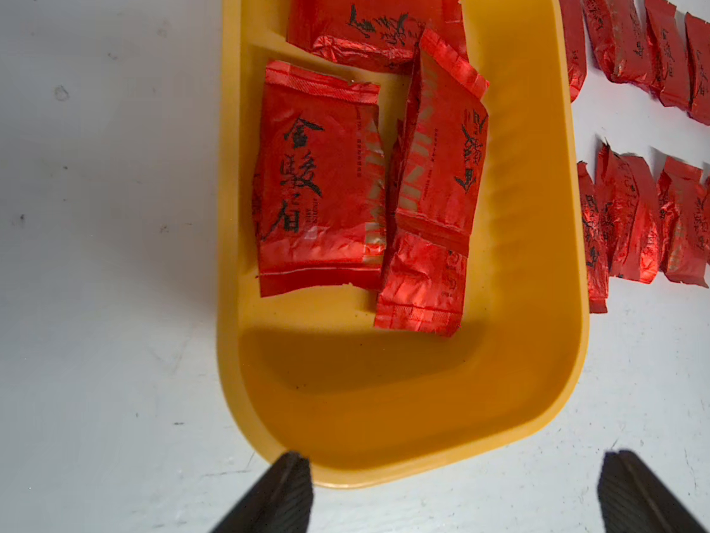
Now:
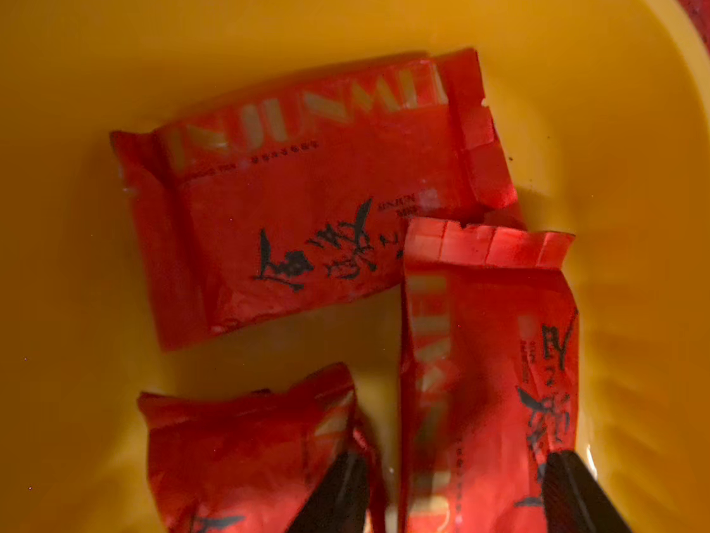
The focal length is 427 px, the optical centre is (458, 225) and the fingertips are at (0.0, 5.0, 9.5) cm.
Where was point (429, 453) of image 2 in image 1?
[423, 125]
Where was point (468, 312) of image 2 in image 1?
[443, 86]
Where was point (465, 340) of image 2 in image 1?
[441, 95]
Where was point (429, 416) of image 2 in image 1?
[424, 110]
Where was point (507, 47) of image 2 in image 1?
out of view
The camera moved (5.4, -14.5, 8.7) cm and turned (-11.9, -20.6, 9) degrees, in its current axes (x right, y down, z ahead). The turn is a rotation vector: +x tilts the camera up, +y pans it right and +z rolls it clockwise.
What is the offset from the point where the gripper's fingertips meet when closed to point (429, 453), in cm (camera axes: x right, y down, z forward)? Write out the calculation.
In image 1: (423, 125)
Lens distortion: small
With the camera's turn undone = (423, 125) rotated by (11.9, 20.6, -9) degrees = (558, 15)
Disparity in y = 15 − 453 = -438 px
Pixels from centre = 15 − 225 = -210 px
Depth = (focal length × move down − pixels from centre × move ahead) ÷ disparity = (427 × (-14.5) − (-210) × 8.7) ÷ (-438) = (-6191.5 − (-1827)) ÷ (-438) = -4364.5 ÷ (-438) = 10.0 cm
Right of the camera ≈ -0.7 cm
Down from the camera ≈ 5.0 cm
Offset = (right, down, depth) − fingertips = (-0.7, 5.0, 10.0) − (0.0, 5.0, 9.5) = (-0.7, 0.0, 0.5) cm
Between the fingers? yes
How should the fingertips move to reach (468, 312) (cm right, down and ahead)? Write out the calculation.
In image 1: (443, 86)
Lens distortion: small
With the camera's turn undone = (443, 86) rotated by (11.9, 20.6, -9) degrees = (575, -39)
Disparity in y = -39 − 312 = -351 px
Pixels from centre = -39 − 225 = -264 px
Depth = (focal length × move down − pixels from centre × move ahead) ÷ disparity = (427 × (-14.5) − (-264) × 8.7) ÷ (-351) = (-6191.5 − (-2296.8)) ÷ (-351) = -3894.7 ÷ (-351) = 11.1 cm
Right of the camera ≈ 0.2 cm
Down from the camera ≈ 2.1 cm
Offset = (right, down, depth) − fingertips = (0.2, 2.1, 11.1) − (0.0, 5.0, 9.5) = (0.2, -2.9, 1.6) cm
Between the fingers? no
